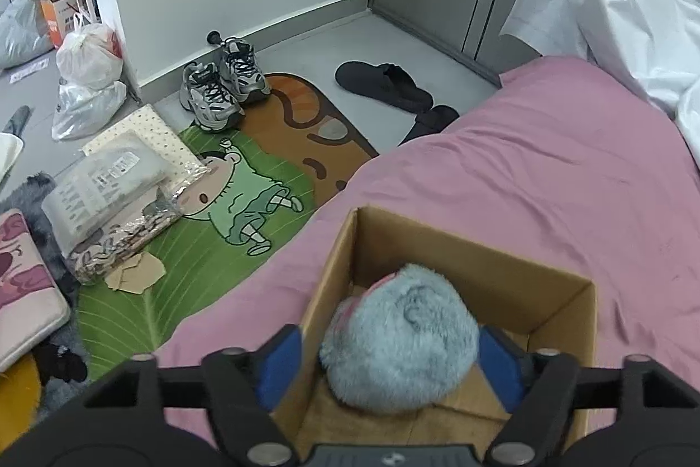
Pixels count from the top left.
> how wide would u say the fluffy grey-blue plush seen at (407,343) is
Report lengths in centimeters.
Maybe 9.2 centimeters.
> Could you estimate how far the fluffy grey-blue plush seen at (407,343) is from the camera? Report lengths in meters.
The camera is 0.212 meters from the fluffy grey-blue plush seen at (407,343).
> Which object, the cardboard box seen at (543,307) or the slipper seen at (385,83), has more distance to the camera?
It's the slipper.
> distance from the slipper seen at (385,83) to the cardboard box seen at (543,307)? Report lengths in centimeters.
About 95.7 centimeters, straight-line.
